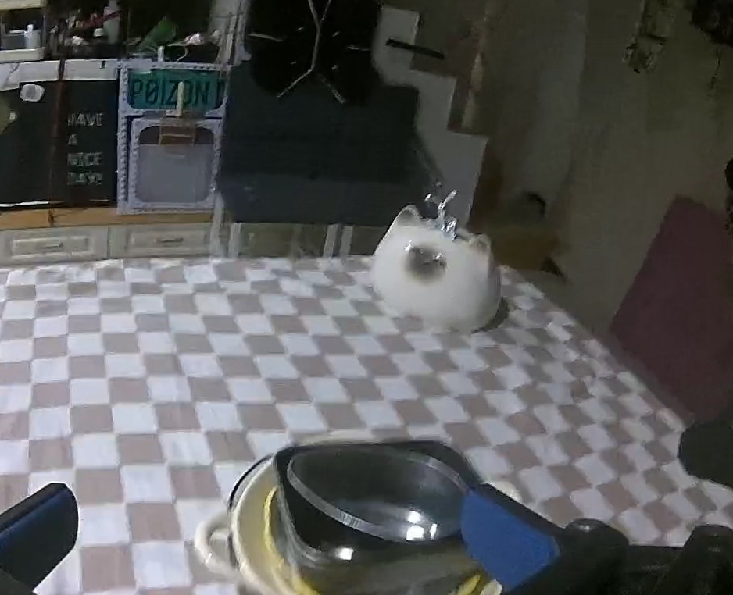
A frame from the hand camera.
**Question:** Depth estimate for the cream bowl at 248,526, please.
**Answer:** 342 millimeters

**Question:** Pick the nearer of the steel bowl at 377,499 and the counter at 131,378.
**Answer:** The steel bowl

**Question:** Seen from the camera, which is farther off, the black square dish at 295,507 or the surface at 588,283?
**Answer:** The surface at 588,283

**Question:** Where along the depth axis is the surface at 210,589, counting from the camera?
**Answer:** 355 millimeters

